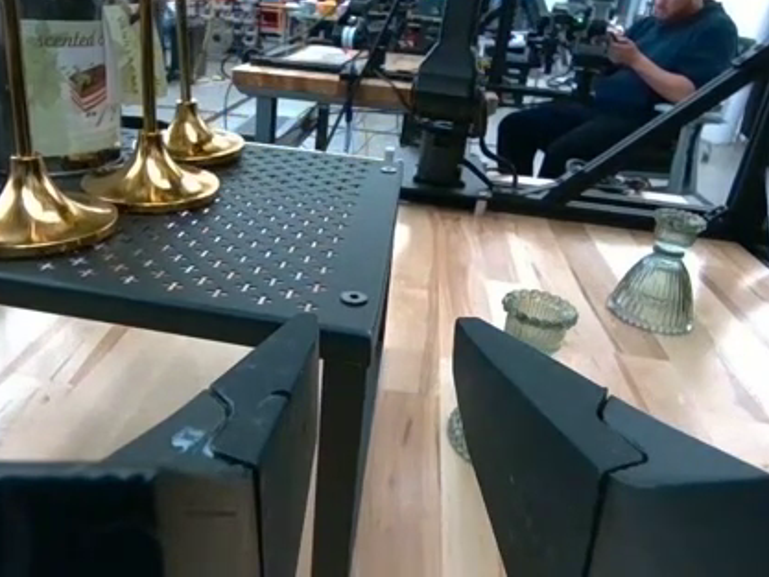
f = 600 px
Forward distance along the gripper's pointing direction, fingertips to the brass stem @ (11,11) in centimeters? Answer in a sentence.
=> Projected onto the approach axis, the distance from the fingertips to the brass stem @ (11,11) comes to 15.3 cm.
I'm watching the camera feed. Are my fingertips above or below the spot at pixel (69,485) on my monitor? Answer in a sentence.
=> The fingertips appear above the spot at pixel (69,485) in the picture.
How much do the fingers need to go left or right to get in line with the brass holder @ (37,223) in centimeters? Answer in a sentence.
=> Lining my fingers up with the brass holder @ (37,223) takes a sideways move of 13.5 cm left.
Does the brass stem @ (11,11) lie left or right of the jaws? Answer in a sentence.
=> To line up with the brass stem @ (11,11), the gripper must shift left.
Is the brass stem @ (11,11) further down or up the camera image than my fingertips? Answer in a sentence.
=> The brass stem @ (11,11) is further up in the camera image.
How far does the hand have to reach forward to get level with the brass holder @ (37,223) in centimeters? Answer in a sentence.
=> The brass holder @ (37,223) lies ahead of the gripper tips, along the gripper axis, by 14.2 cm.
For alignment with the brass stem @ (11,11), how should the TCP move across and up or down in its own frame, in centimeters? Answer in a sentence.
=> To line the gripper up with the brass stem @ (11,11) in its own frame, it should move 13.7 cm left and 6.5 cm up.
